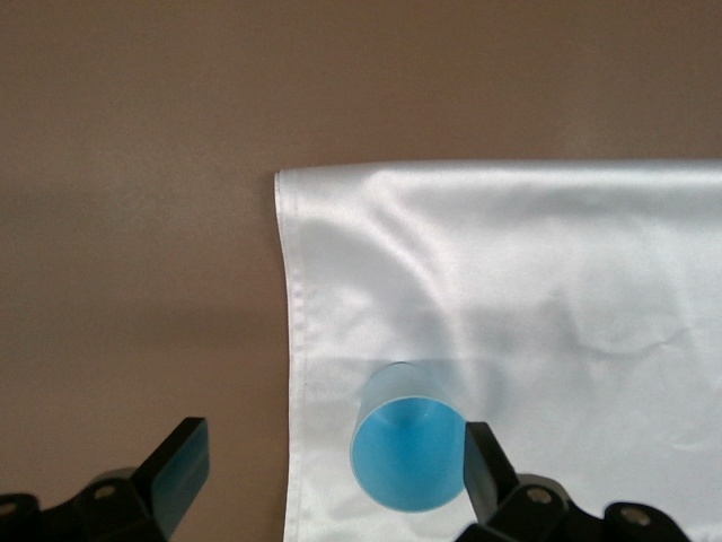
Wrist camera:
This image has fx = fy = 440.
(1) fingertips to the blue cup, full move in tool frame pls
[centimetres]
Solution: 4.2 right; 7.5 down; 15.2 forward
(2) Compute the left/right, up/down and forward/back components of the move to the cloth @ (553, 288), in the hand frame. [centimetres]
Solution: 15.1 right; 3.9 up; 16.5 forward
